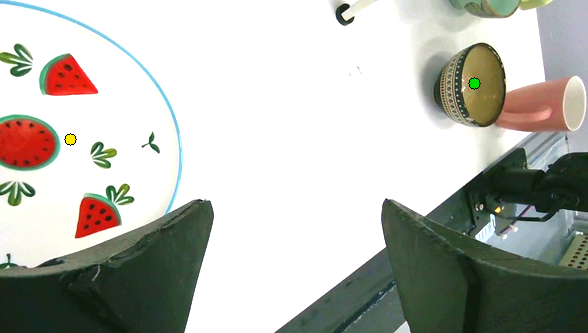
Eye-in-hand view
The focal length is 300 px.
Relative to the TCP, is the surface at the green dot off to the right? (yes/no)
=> Yes.
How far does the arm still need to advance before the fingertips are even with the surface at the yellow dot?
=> 3 inches.
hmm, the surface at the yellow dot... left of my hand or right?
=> Left.
